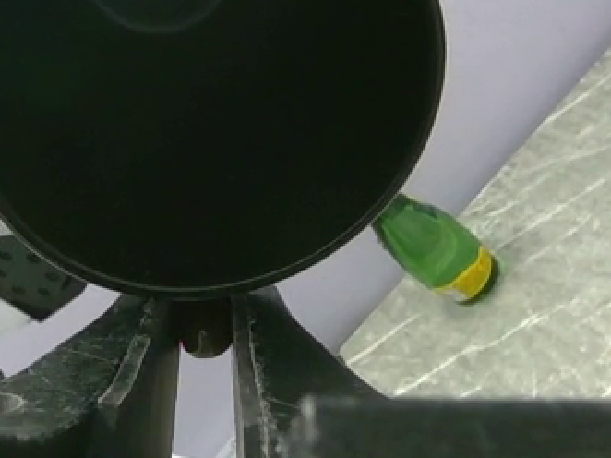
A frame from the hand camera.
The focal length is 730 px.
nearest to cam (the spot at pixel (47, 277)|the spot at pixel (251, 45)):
The spot at pixel (251, 45).
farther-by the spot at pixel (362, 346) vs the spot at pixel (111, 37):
687 millimetres.
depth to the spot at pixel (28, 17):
110 millimetres.
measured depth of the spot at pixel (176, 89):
141 millimetres.
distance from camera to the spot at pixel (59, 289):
343 millimetres.
